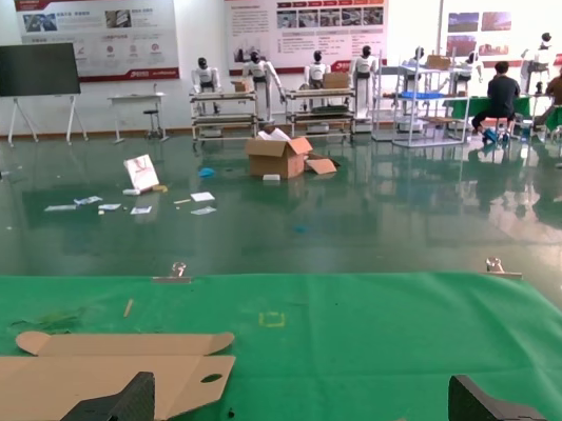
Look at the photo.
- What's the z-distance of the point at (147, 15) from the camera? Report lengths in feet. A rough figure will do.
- Estimated at 23 ft.
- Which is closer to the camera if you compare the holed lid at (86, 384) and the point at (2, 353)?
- Looks like the holed lid at (86, 384).
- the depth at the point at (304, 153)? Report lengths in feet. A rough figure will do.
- Somewhere near 15 ft.
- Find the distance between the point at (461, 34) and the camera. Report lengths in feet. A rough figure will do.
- 22 ft or so.
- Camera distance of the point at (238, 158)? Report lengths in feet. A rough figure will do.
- Around 19 ft.
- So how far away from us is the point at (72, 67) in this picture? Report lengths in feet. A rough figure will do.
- About 23 ft from the camera.
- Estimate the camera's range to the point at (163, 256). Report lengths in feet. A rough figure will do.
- I'd estimate 9 ft.
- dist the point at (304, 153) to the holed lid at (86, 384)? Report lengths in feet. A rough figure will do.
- I'd say 13 ft.
